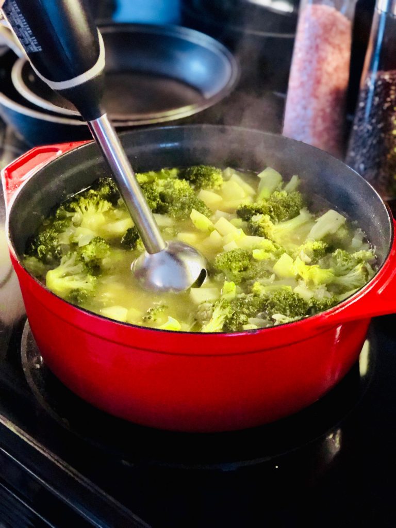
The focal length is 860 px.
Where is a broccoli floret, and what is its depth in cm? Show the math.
Pixel: (274, 206)
Edge pixels: (236, 213), (304, 201)
Span in the image = √((304 - 236)² + (213 - 201)²) = 69 px
Real span ≈ 5.3 cm
Distance from the camera = focal length × real span / span in the image = 860 × 5.3 / 69 = 66.1 cm
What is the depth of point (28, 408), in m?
0.580
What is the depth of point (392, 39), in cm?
72.0
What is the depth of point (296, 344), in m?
0.516
